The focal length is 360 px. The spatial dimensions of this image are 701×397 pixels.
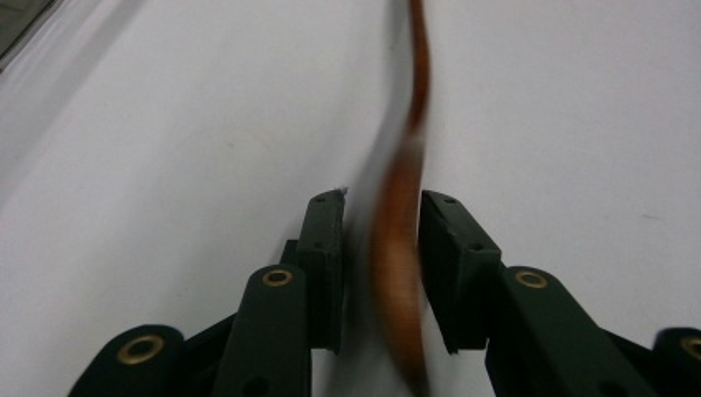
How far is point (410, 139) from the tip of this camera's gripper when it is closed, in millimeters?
33

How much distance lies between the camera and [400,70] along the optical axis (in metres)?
0.14

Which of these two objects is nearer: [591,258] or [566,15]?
[591,258]

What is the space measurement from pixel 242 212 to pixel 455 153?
75mm

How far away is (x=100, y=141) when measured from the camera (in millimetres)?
125

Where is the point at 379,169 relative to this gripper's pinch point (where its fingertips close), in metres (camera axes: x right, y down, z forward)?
(0.000, -0.017, 0.010)

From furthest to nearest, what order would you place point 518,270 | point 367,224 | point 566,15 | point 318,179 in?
point 566,15, point 318,179, point 367,224, point 518,270

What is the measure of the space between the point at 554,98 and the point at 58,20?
0.646 feet

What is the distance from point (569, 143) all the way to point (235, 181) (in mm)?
118

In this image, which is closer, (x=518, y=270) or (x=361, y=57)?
(x=518, y=270)

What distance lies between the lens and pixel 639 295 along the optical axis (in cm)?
11.0

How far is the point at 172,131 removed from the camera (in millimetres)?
127

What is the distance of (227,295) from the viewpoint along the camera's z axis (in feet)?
0.35

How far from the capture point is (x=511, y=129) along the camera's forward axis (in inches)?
5.08

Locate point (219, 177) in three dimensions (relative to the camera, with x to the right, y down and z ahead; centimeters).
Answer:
(-4.5, -0.7, 12.1)

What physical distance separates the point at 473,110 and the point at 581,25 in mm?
64

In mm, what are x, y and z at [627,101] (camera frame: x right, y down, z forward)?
(104, -36, 134)

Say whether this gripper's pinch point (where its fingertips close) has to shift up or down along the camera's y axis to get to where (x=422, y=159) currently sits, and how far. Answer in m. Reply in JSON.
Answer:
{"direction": "up", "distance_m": 0.021}

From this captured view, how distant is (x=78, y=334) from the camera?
0.340ft

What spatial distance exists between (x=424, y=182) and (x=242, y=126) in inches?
2.64

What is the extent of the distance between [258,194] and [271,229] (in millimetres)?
13

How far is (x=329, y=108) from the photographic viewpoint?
0.430 ft

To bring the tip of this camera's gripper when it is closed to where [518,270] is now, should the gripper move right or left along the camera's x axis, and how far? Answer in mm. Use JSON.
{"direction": "right", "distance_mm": 24}

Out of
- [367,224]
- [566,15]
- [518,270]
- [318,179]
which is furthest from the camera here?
[566,15]

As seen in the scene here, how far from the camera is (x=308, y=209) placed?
8.7cm

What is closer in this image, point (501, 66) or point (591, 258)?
point (591, 258)

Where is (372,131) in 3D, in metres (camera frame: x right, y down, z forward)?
(0.008, -0.024, 0.128)
